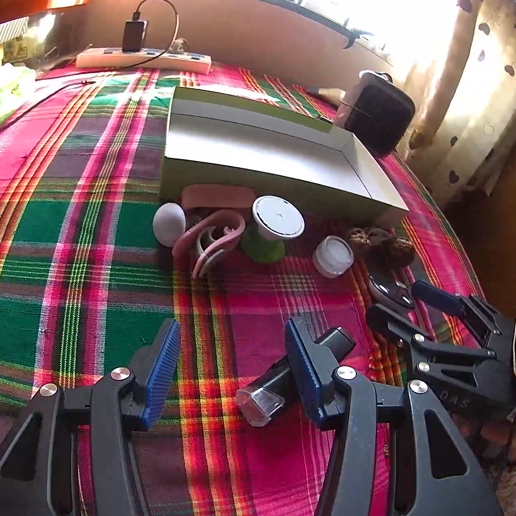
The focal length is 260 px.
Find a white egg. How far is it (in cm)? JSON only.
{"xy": [170, 218], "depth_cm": 13.9}
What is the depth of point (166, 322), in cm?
10.9
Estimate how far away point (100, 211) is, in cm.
15.3
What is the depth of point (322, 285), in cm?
17.2
